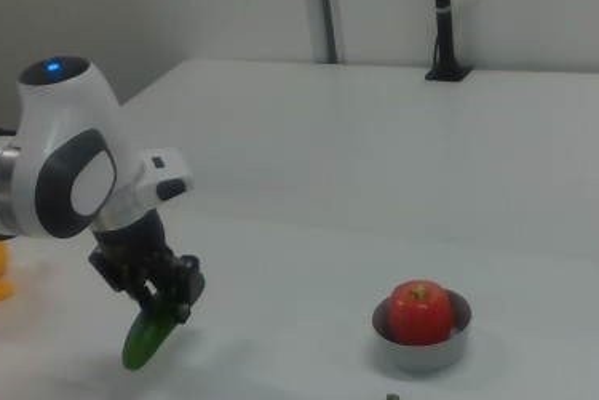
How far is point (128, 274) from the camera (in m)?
1.112
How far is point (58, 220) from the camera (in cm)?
89.7
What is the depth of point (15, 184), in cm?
88.4
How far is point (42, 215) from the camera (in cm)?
88.8
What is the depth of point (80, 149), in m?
0.907
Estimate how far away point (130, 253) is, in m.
1.056
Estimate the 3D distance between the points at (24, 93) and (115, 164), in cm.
11.3
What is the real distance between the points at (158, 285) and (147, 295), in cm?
7.1
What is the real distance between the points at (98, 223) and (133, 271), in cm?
11.3
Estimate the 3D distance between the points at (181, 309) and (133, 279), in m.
0.067
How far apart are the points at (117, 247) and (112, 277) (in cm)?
10.4
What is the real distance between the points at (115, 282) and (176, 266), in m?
0.101
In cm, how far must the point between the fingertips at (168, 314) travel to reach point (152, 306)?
2.4
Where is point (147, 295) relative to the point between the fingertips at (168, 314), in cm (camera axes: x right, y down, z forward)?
-2.4, -2.3, -0.5
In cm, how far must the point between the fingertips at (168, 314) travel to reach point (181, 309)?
3.9
